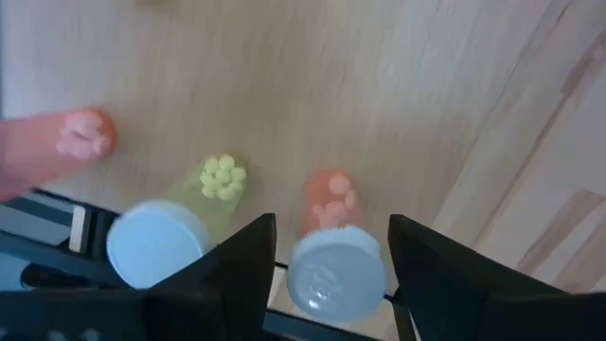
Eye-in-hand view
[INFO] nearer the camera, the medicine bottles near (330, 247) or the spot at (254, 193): medicine bottles near (330, 247)
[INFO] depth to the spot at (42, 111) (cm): 13
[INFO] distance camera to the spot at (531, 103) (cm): 26
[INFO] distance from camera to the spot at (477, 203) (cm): 29
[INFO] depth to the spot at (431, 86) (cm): 12
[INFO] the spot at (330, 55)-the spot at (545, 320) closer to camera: spot at (545, 320)
